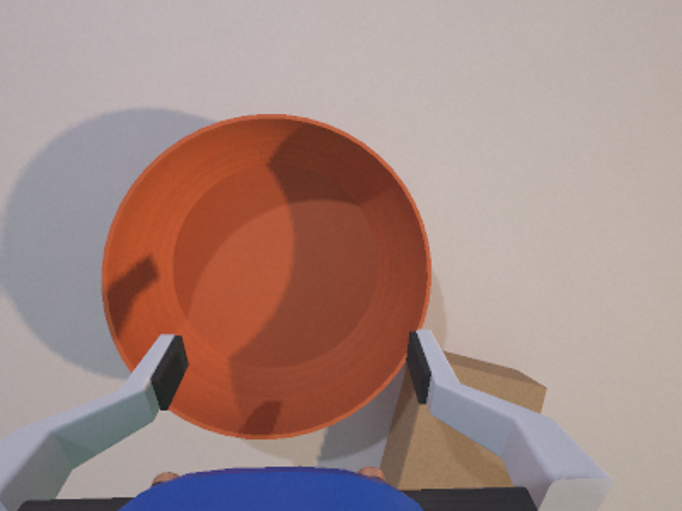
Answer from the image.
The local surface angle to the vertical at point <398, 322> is 13°.
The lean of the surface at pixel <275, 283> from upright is 90°.
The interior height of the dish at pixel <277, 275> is 4.1 cm.
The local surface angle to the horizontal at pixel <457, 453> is 0°.
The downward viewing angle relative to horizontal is 79°.
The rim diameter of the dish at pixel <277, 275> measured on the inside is 14.1 cm.
